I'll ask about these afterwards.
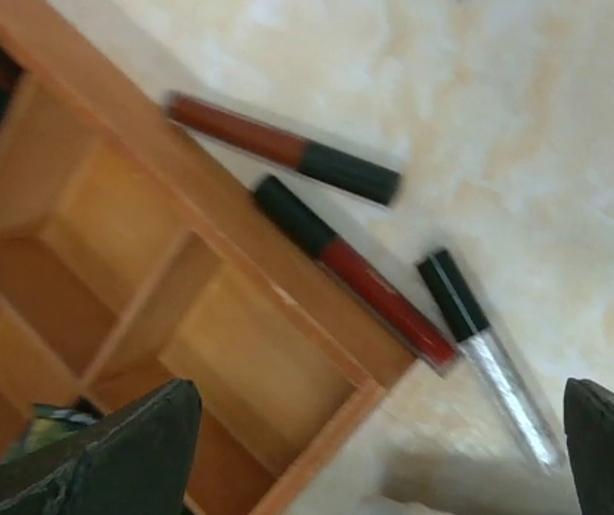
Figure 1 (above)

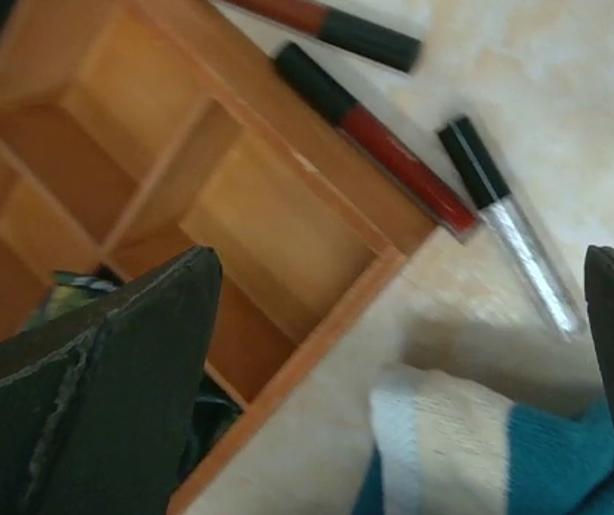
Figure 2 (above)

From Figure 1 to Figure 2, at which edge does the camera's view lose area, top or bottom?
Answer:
top
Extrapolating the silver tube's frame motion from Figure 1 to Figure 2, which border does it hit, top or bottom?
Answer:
top
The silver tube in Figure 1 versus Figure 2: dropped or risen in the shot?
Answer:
dropped
